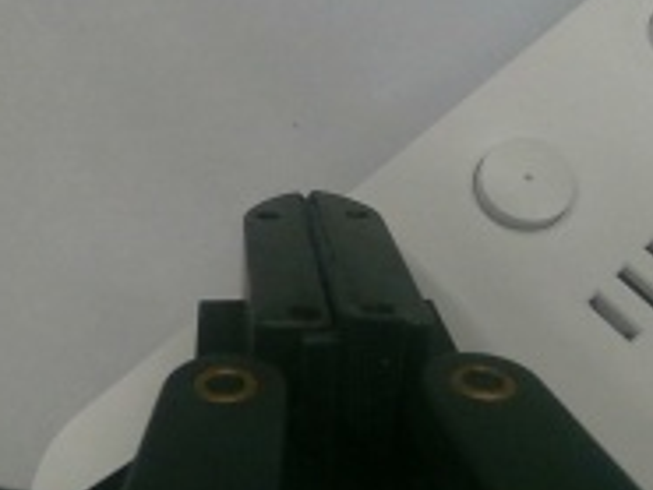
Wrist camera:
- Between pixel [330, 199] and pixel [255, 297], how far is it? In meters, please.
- 0.032 meters
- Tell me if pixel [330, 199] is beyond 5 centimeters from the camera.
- yes
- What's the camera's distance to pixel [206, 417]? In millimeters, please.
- 67 millimeters
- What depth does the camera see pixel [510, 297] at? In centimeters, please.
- 12.4 centimeters
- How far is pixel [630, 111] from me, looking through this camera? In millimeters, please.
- 137 millimeters
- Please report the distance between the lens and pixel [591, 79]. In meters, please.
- 0.139 meters
